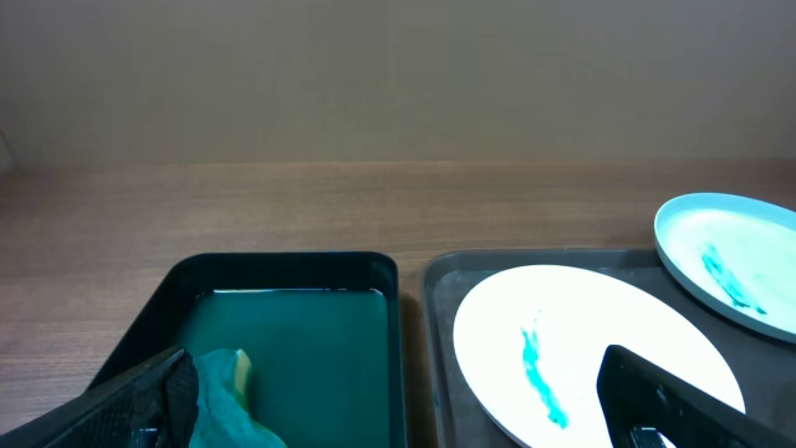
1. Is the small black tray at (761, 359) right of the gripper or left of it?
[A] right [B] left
A
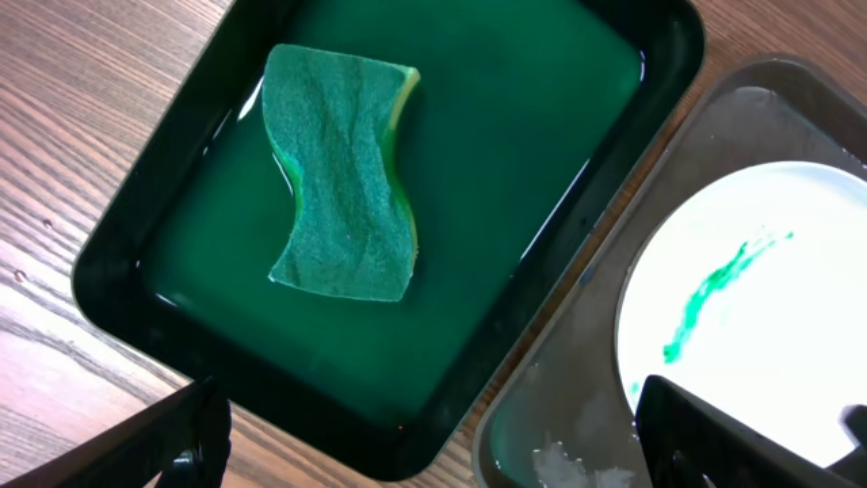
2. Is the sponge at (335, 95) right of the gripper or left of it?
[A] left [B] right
A
